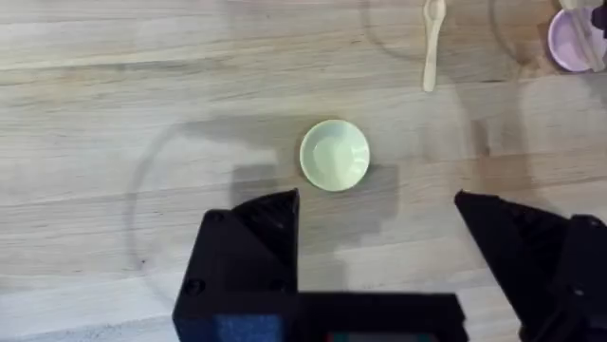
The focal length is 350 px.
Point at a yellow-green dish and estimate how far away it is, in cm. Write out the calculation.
Pixel: (334, 155)
Endpoints: (299, 155), (370, 155)
Size in the image = 370 - 299 = 71 px
Physical size: about 8.1 cm
Depth = focal length * physical size / size in the image = 350 * 8.1 / 71 = 39.9 cm
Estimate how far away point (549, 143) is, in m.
0.432
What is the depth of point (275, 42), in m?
0.384
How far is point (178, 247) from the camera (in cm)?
38.1
